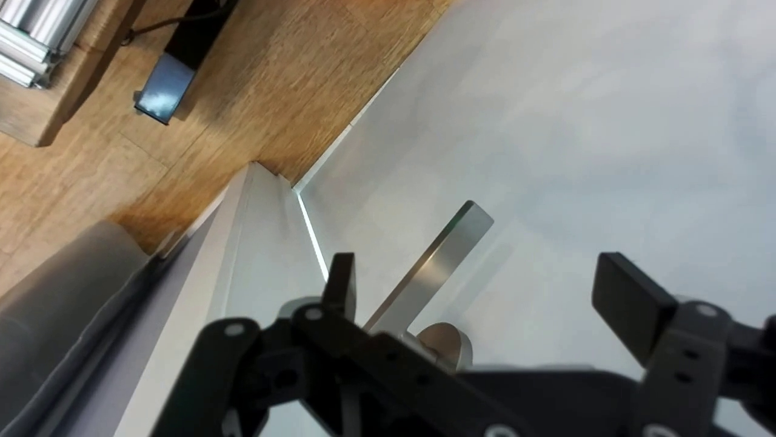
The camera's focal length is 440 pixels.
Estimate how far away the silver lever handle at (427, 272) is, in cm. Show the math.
Real size ~ 2.4 cm
Endpoints: (415, 262), (442, 285)
Size in the image = sqrt((442 - 415)**2 + (285 - 262)**2) = 35 px
Depth = focal length * real size / size in the image = 440 * 2.4 / 35 = 30.2 cm
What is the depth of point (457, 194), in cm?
50.9
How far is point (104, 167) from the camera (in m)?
1.125
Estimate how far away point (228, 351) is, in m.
0.100
